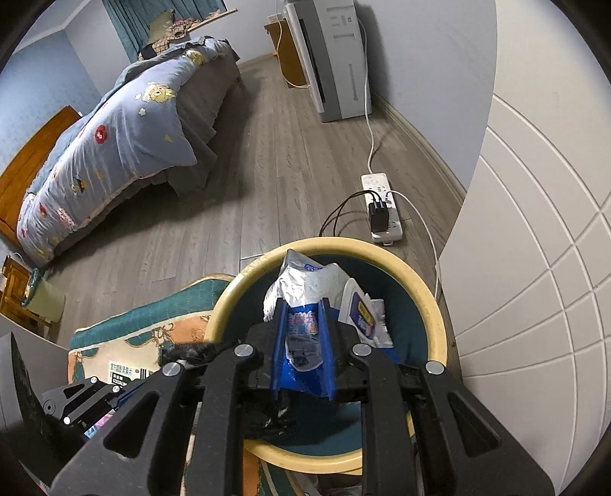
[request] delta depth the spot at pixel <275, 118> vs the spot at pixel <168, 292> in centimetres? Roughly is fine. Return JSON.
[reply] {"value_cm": 42}
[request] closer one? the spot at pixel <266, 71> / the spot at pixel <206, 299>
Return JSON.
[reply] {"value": "spot at pixel <206, 299>"}
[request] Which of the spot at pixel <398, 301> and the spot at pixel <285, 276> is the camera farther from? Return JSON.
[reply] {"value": "spot at pixel <398, 301>"}
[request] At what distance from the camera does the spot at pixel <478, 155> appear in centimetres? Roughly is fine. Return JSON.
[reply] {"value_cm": 38}
